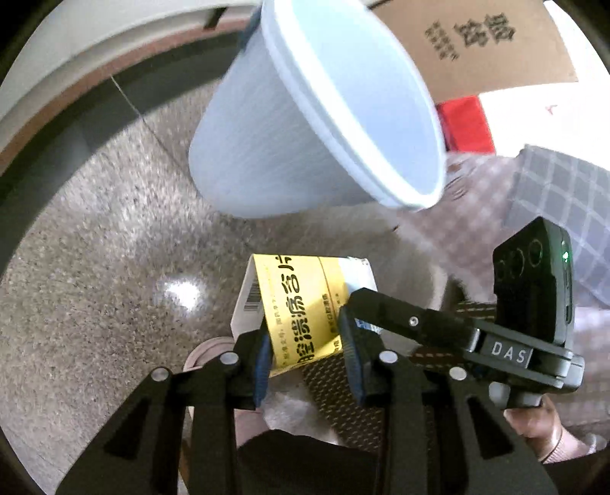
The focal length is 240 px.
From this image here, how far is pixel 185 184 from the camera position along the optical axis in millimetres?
320

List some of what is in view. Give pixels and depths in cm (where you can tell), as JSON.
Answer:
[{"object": "speckled floor", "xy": [95, 274]}, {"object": "pale blue bin", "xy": [305, 126], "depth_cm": 13.1}]

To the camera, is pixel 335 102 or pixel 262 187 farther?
pixel 262 187

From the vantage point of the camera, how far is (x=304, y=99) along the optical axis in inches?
4.45

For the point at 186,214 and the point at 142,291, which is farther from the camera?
the point at 186,214

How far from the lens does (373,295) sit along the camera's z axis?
12.4cm

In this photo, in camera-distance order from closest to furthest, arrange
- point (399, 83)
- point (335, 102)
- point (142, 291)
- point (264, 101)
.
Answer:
point (335, 102)
point (264, 101)
point (399, 83)
point (142, 291)

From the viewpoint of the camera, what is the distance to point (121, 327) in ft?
0.83

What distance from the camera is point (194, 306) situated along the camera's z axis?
0.33 m

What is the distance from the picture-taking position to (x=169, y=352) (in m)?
0.30

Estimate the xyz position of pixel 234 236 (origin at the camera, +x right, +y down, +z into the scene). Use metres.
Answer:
(-0.120, -0.031, 0.375)

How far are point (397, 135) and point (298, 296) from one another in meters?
0.28

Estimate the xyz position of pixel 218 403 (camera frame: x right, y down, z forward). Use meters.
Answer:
(-0.025, 0.042, 0.054)

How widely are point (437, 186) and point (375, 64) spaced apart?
185mm

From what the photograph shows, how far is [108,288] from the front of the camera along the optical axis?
0.793ft

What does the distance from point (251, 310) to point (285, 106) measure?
0.13 metres

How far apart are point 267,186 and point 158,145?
0.25 metres

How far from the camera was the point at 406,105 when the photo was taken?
0.26 metres
